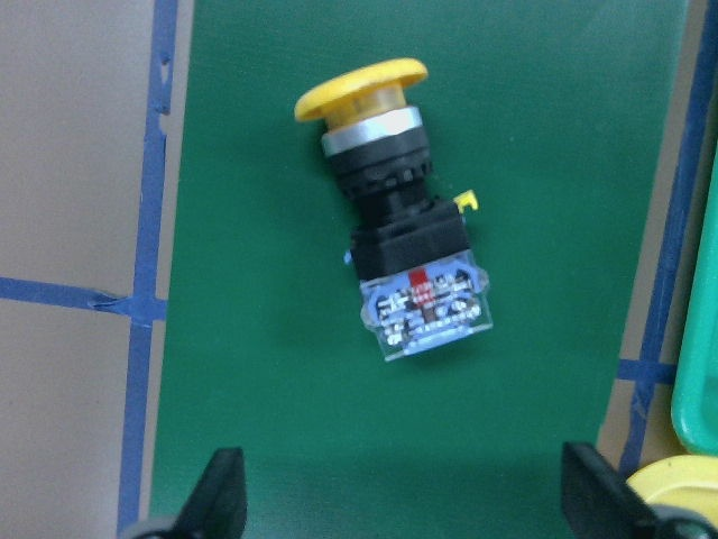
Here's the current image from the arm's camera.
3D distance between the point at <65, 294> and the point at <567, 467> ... 22 centimeters
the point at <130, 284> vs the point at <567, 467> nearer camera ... the point at <567, 467>
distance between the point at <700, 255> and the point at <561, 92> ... 10 centimeters
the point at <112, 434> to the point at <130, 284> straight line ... 7 centimeters
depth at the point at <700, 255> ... 21 centimeters
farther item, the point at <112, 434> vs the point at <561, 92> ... the point at <112, 434>
